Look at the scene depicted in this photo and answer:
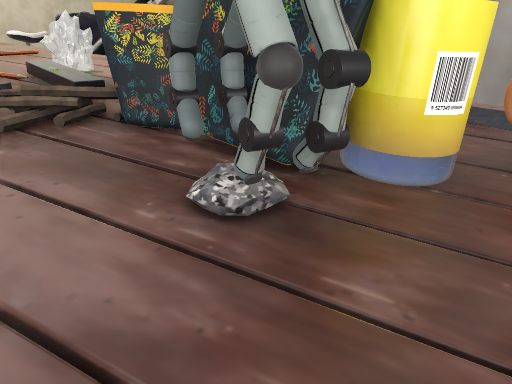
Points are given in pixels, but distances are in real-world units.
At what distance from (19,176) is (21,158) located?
1.54 inches

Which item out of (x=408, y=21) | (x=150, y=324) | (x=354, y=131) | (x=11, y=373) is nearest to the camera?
(x=11, y=373)

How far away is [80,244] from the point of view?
0.203m

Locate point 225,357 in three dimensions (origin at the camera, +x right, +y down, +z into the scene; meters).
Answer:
(-0.011, 0.059, 0.141)

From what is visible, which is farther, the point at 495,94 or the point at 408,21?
the point at 495,94

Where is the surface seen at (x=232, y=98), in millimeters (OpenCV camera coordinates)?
(-16, -66, 280)

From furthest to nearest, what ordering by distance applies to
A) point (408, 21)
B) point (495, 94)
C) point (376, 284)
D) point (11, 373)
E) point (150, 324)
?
1. point (495, 94)
2. point (408, 21)
3. point (376, 284)
4. point (150, 324)
5. point (11, 373)

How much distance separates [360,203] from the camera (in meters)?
0.263

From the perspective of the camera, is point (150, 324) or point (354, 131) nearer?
point (150, 324)

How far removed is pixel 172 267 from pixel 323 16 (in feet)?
0.446

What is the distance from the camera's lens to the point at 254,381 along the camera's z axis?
0.133 m

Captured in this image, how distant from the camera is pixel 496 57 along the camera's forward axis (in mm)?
3283

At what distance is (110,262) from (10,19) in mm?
4230

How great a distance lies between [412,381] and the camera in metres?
0.136

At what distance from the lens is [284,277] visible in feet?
0.609

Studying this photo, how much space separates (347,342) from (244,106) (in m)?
0.180

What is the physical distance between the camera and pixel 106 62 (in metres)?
0.839

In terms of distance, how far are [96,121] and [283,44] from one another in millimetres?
312

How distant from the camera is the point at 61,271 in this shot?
18.2 cm

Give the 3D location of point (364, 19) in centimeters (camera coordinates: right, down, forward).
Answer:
(7.3, -11.6, 26.9)

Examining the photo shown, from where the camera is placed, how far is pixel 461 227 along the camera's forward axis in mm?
239

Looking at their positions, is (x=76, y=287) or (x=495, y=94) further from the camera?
(x=495, y=94)

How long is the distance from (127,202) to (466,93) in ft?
0.768
